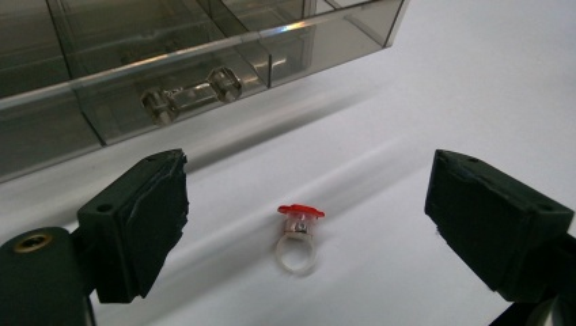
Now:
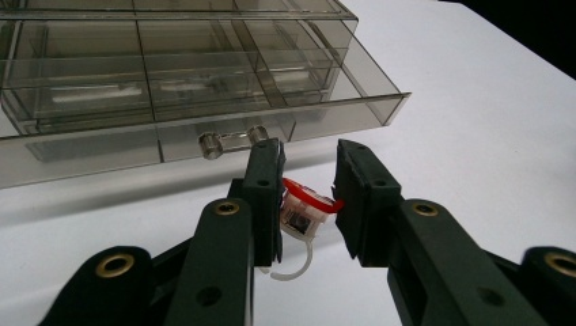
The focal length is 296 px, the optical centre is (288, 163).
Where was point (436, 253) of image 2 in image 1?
on the gripper
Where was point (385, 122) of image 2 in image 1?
[385, 43]
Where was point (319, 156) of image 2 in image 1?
[314, 112]
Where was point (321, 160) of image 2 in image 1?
[316, 116]
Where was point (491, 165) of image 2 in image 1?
[514, 79]
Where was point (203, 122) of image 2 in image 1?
[140, 76]
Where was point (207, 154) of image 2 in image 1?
[155, 116]
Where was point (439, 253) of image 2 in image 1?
on the gripper
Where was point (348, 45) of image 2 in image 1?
out of view
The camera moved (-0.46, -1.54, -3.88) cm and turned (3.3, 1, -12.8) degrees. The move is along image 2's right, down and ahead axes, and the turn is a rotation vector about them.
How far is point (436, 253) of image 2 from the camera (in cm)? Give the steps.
Match in image 1: it moves with the camera, so can't triangulate
Depth by eye ≈ 5.8 cm
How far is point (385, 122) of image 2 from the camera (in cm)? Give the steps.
Match in image 1: (385, 43)
Lens distortion: small
Without the rotation = (385, 43) rotated by (-3.3, -1, 12.8) degrees = (399, 86)
Disparity in y = 86 - 122 = -36 px
Pixels from centre = 86 - 163 = -77 px
Depth = (focal length * move down - pixels from centre * move ahead) / disparity = (296 * (-1.54) - (-77) * (-3.88)) / (-36) = (-455.84 - 298.76) / (-36) = -754.6 / (-36) = 21.0 cm
